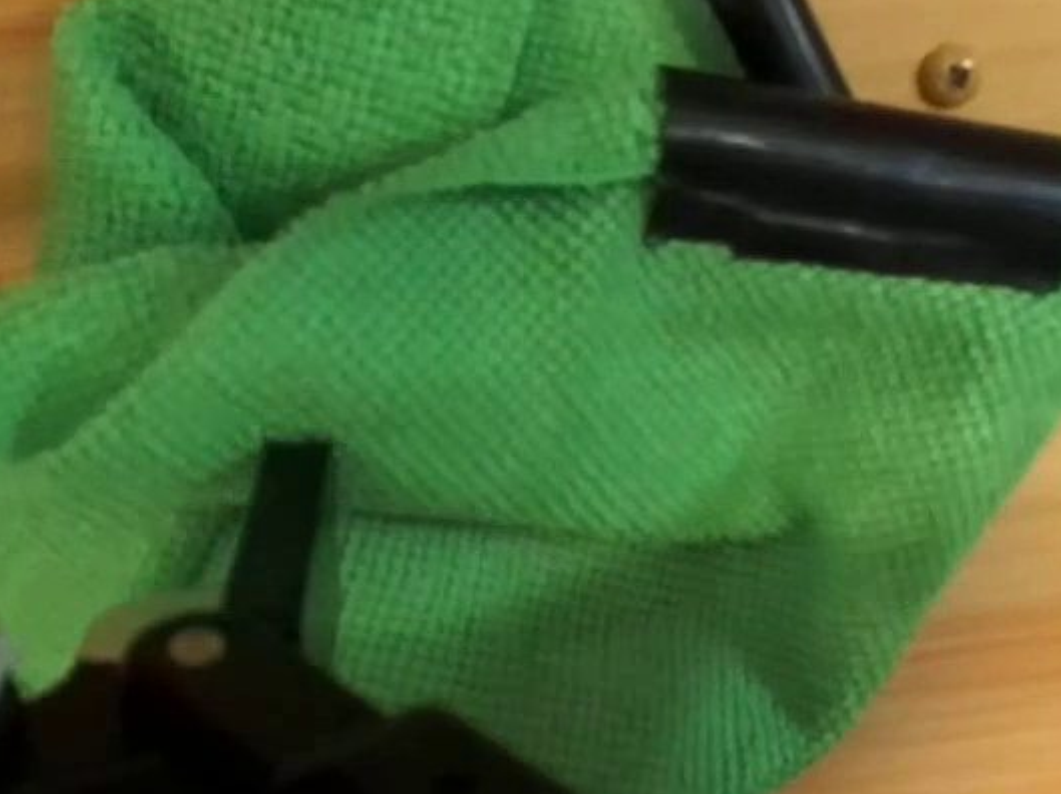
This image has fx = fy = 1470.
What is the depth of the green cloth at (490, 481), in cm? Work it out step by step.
Real size ~ 12.0 cm
Edges: (59, 181), (843, 728)
Size in pixels = sqrt((843 - 59)**2 + (728 - 181)**2) = 956 px
Depth = focal length * real size / size in pixels = 1470 * 12.0 / 956 = 18.5 cm
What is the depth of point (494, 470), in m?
0.178
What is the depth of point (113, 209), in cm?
17.7
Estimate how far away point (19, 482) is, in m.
0.173
